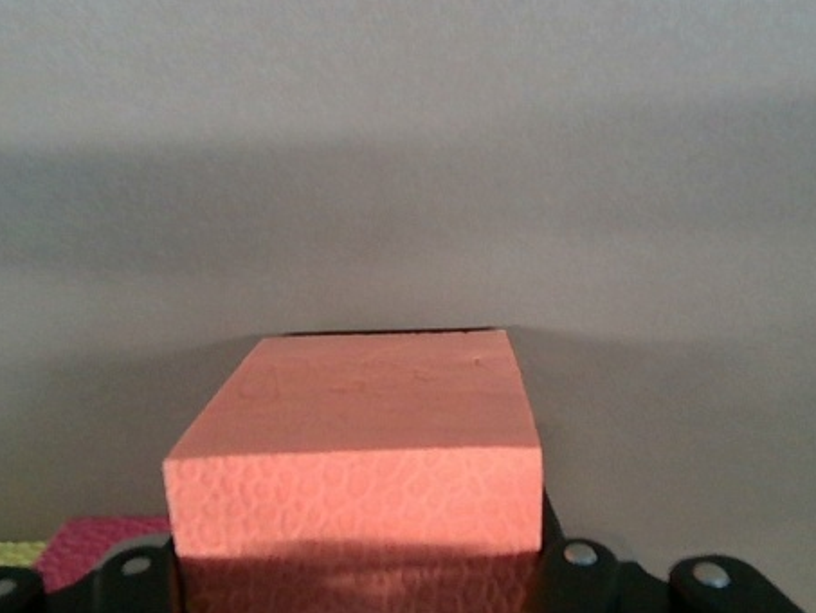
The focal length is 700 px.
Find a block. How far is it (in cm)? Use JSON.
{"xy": [355, 484], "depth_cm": 10.5}
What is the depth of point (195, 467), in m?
0.10
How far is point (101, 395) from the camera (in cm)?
18.0
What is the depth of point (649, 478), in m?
0.18
